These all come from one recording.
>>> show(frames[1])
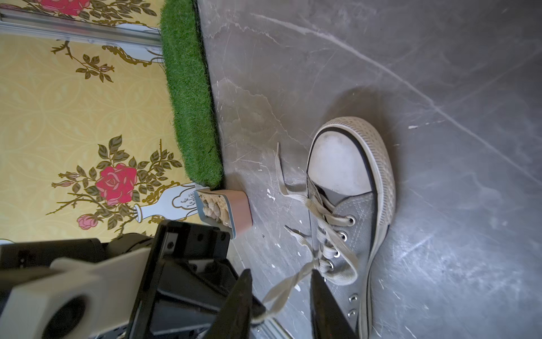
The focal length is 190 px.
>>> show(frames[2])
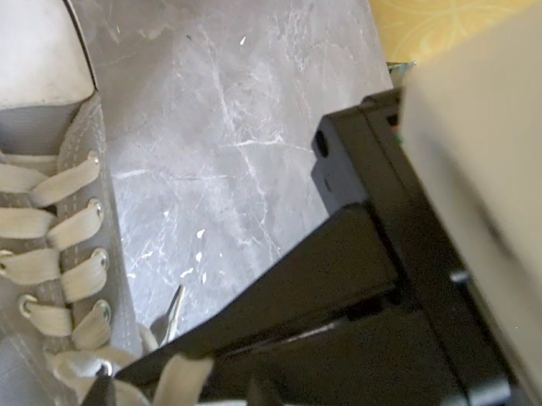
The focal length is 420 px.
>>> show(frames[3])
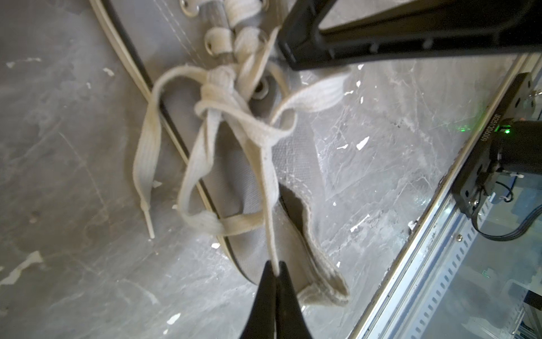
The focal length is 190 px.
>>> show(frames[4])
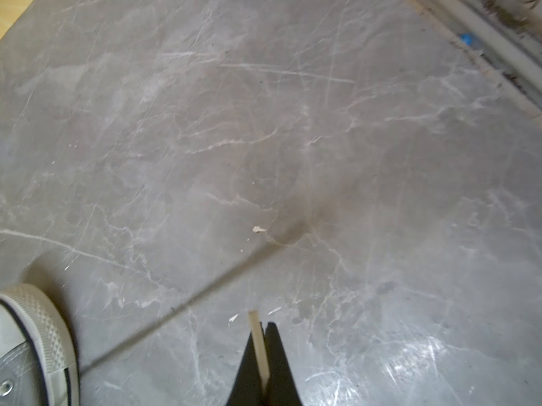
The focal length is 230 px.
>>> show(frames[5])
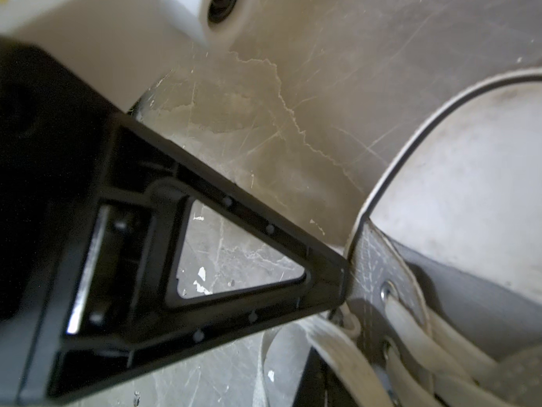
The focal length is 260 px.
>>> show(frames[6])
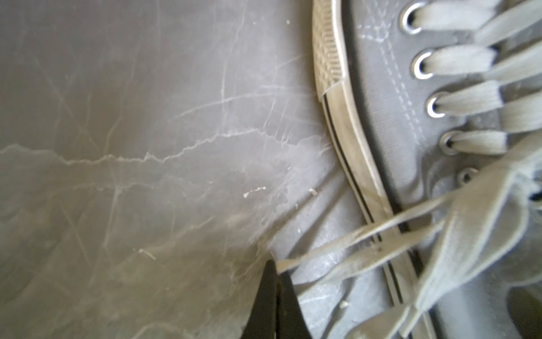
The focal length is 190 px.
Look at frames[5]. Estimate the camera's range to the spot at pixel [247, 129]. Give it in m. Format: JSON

{"answer_m": 0.191}

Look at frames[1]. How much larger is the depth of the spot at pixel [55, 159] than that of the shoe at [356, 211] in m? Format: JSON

{"answer_m": 0.383}

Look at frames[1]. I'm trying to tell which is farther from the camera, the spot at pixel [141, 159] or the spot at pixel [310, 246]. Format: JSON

{"answer": "spot at pixel [141, 159]"}

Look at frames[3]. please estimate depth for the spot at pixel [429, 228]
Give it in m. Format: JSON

{"answer_m": 0.239}

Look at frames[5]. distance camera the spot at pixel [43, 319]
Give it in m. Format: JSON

{"answer_m": 0.072}

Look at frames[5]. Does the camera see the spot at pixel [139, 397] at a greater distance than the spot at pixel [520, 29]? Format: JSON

{"answer": true}

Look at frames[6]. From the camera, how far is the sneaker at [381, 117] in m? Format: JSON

{"answer_m": 0.081}

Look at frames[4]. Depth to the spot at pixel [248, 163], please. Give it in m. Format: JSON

{"answer_m": 0.192}

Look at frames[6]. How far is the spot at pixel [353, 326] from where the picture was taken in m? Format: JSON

{"answer_m": 0.104}

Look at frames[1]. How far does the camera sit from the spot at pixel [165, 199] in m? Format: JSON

{"answer_m": 0.728}

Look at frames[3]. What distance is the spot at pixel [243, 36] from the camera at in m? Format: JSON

{"answer_m": 0.072}

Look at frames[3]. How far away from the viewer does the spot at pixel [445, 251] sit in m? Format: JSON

{"answer_m": 0.260}

